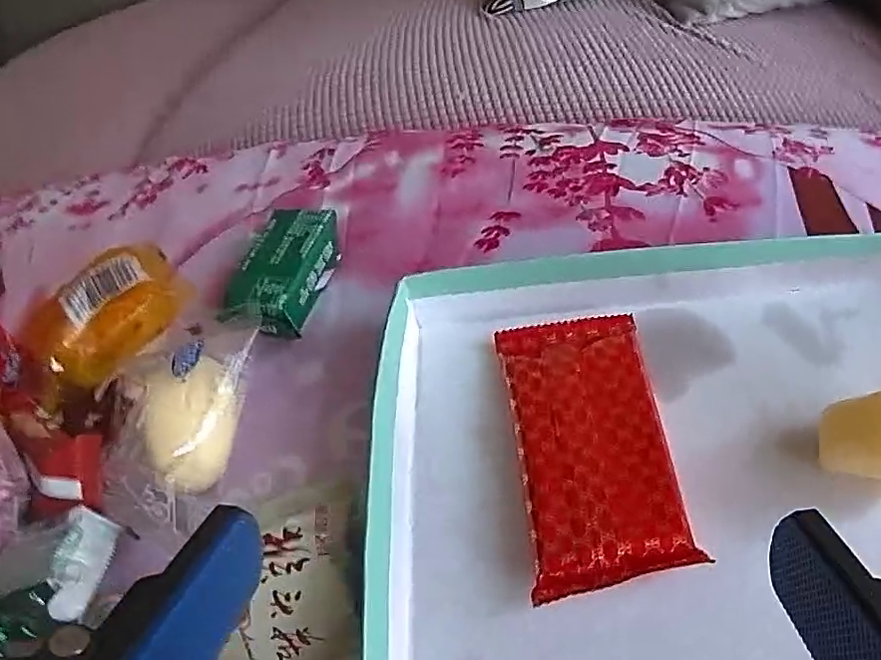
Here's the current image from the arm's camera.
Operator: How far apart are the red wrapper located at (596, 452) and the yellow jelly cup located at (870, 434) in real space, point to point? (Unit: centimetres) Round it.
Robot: 10 centimetres
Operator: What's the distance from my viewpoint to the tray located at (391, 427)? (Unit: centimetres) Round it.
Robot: 22 centimetres
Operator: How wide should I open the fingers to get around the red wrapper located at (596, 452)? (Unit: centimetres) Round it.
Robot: 6 centimetres
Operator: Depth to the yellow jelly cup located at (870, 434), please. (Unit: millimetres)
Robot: 187 millimetres
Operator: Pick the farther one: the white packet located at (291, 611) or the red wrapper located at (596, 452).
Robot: the red wrapper
